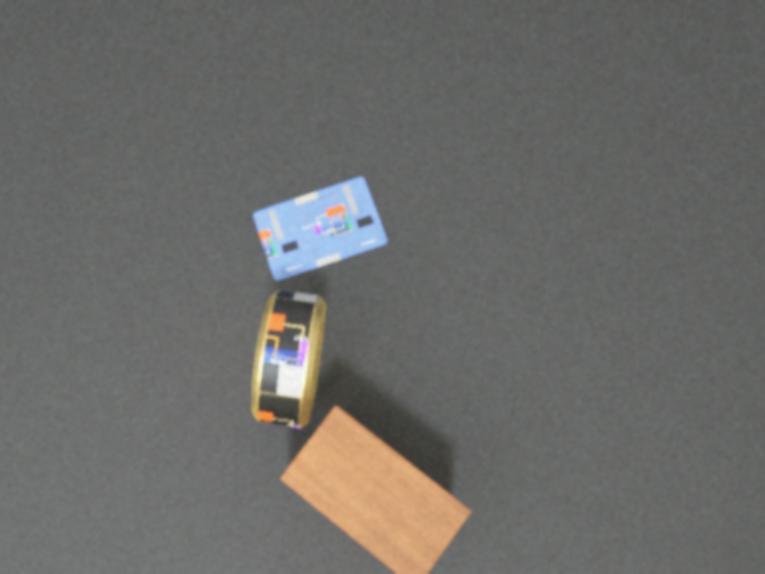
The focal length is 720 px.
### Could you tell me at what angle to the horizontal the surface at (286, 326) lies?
approx. 21 degrees

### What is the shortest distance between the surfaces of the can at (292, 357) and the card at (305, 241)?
approx. 0.03 m

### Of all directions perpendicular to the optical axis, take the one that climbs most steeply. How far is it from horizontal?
approx. 12 degrees

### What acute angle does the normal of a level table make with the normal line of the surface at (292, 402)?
approx. 43 degrees

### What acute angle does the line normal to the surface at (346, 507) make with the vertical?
approx. 0 degrees

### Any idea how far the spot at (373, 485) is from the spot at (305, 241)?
approx. 0.19 m

